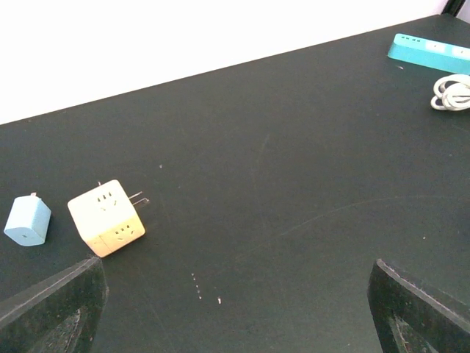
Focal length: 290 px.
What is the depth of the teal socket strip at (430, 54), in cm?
60.3
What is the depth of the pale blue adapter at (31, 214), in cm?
32.4
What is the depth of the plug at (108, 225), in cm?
32.2
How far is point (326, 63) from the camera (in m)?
0.589
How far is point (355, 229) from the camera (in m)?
0.355
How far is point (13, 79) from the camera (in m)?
0.439
